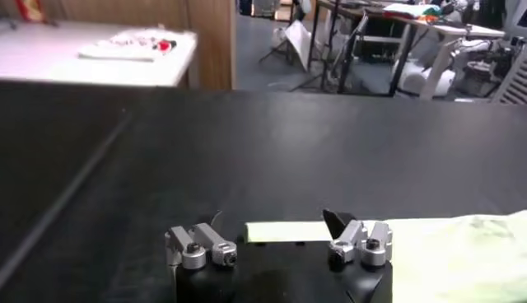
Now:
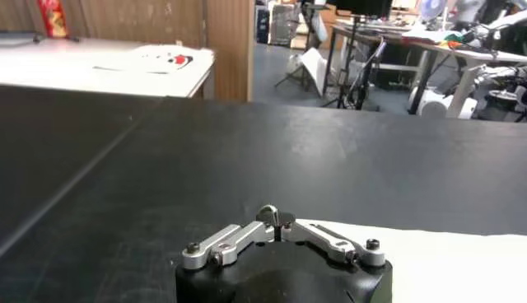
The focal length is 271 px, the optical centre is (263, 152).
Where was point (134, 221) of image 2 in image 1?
[143, 208]
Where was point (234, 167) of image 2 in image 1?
[224, 156]
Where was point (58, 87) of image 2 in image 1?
[47, 80]
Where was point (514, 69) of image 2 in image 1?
[488, 42]
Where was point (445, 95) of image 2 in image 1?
[424, 68]
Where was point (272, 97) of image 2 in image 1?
[256, 73]
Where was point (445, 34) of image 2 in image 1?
[424, 8]
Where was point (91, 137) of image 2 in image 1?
[91, 132]
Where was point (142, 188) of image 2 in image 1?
[145, 179]
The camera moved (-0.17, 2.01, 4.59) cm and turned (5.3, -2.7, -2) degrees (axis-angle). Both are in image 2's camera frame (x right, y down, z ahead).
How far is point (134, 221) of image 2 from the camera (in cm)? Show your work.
Match in image 1: (143, 208)
Lens distortion: small
With the camera's turn undone = (143, 208) rotated by (-5.3, 2.7, 2) degrees = (153, 229)
Parallax in x = 153 − 134 = 19 px
Pixels from centre = 153 − 263 = -110 px
Depth = (focal length × move right − pixels from centre × move ahead) ÷ parallax = (271 × (-0.17) − (-110) × 4.59) ÷ 19 = (-46.07 − (-504.9)) ÷ 19 = 458.83 ÷ 19 = 24.1 cm
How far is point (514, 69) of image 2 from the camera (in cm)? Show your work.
Match in image 1: (488, 42)
Lens distortion: small
With the camera's turn undone = (488, 42) rotated by (-5.3, 2.7, 2) degrees = (506, 74)
Parallax in x = 506 − 514 = -8 px, too small to triangulate
Estimated depth ≈ 172.0 cm
